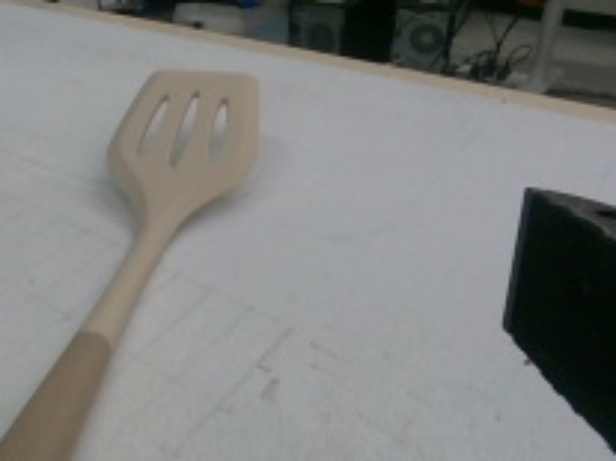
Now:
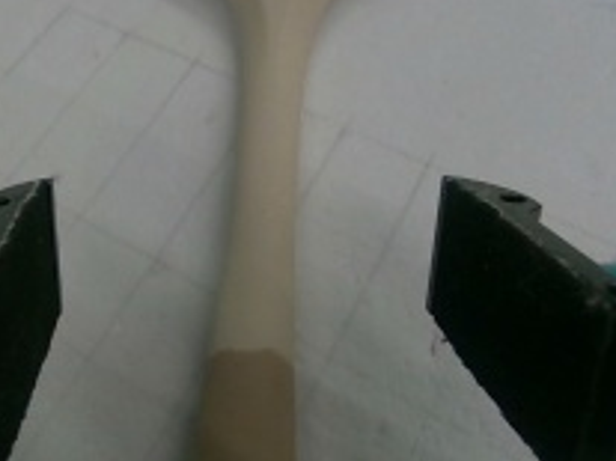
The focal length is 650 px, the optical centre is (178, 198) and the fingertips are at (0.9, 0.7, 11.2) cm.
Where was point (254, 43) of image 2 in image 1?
[141, 230]
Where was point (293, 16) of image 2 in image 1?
[162, 222]
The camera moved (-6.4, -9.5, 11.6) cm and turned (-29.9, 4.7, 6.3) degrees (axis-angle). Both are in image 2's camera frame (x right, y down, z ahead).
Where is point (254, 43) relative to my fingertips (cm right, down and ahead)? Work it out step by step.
Same point in image 1: (141, 230)
Lens distortion: small
With the camera's turn undone = (141, 230) rotated by (29.9, -4.7, -6.3) degrees = (62, -127)
Shift in x = 62 − 254 = -192 px
Pixels from centre = 62 − 178 = -116 px
Depth = (focal length × move right − pixels from centre × move ahead) / shift = (650 × (-6.4) − (-116) × 11.6) / (-192) = (-4160 − (-1345.6)) / (-192) = -2814.4 / (-192) = 14.7 cm
Right of the camera = (x − centre x) × depth / focal length = (254 − 178) × 14.7 / 650 = 1.7 cm
Down from the camera = (y − centre y) × depth / focal length = (43 − 198) × 14.7 / 650 = -3.5 cm
From the fingertips = (right, down, depth) − fingertips = (1.7, -3.5, 14.7) − (0.9, 0.7, 11.2) = (0.8, -4.2, 3.5) cm
Would the fingertips close on that exact spot? no
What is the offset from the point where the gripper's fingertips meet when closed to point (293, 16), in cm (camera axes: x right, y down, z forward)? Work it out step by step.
Same point in image 1: (162, 222)
Lens distortion: small
With the camera's turn undone = (162, 222) rotated by (29.9, -4.7, -6.3) degrees = (84, -140)
Shift in x = 84 − 293 = -209 px
Pixels from centre = 84 − 178 = -94 px
Depth = (focal length × move right − pixels from centre × move ahead) / shift = (650 × (-6.4) − (-94) × 11.6) / (-209) = (-4160 − (-1090.4)) / (-209) = -3069.6 / (-209) = 14.7 cm
Right of the camera = (x − centre x) × depth / focal length = (293 − 178) × 14.7 / 650 = 2.6 cm
Down from the camera = (y − centre y) × depth / focal length = (16 − 198) × 14.7 / 650 = -4.1 cm
From the fingertips = (right, down, depth) − fingertips = (2.6, -4.1, 14.7) − (0.9, 0.7, 11.2) = (1.7, -4.8, 3.5) cm
Would the fingertips close on that exact spot? no
